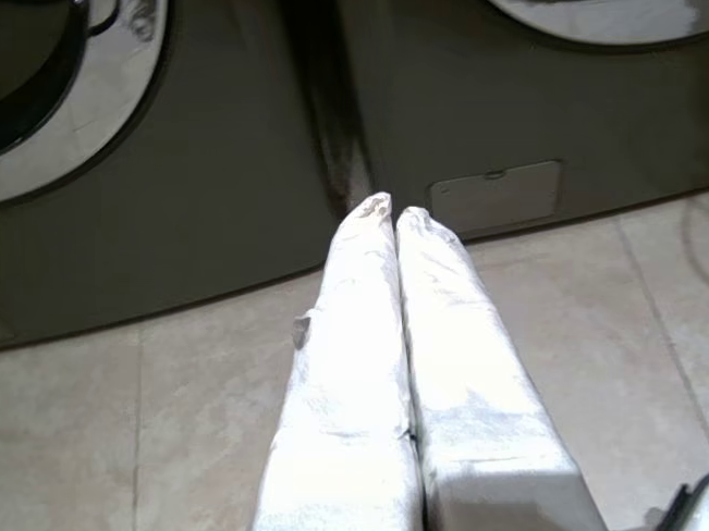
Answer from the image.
Q: how far away is the surface at (x=382, y=157) from the camera in this shot
Measure in m. A rough figure will do. Leave out the unit.
A: 0.82
Q: The surface at (x=223, y=64) vs the surface at (x=565, y=206): is the first one nearer the camera?
A: yes
Q: What's the distance to the surface at (x=302, y=31) from the camera position? Measure in m. A rough figure will do. Leave out the unit.
A: 0.71
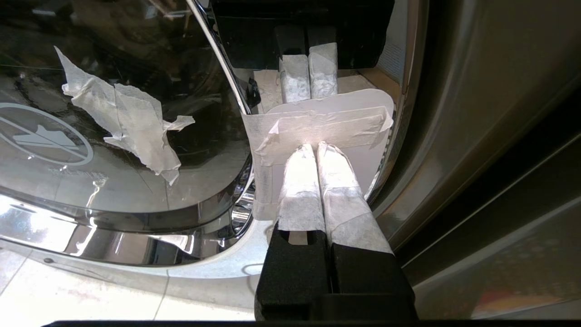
Q: how far away is the surface at (x=437, y=305) from the camera in this shot
Measure in m. A rough figure will do. Leave out the unit.
A: 0.31
Q: What's the distance to the surface at (x=450, y=260) from the camera position? Measure in m. A rough figure will do. Leave out the unit.
A: 0.25
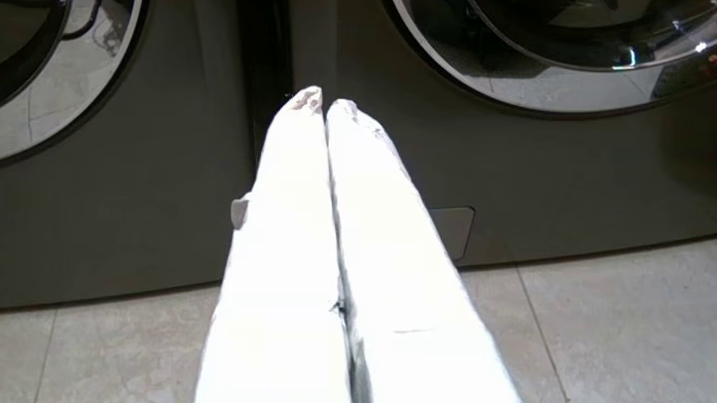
Q: how far away is the surface at (x=539, y=96) from the camera in this shot
Measure in m. A rough figure will do. Leave out the unit.
A: 0.72
Q: What's the distance to the surface at (x=616, y=391) from the camera position? Measure in m. A rough figure will do. Leave out the unit.
A: 0.84
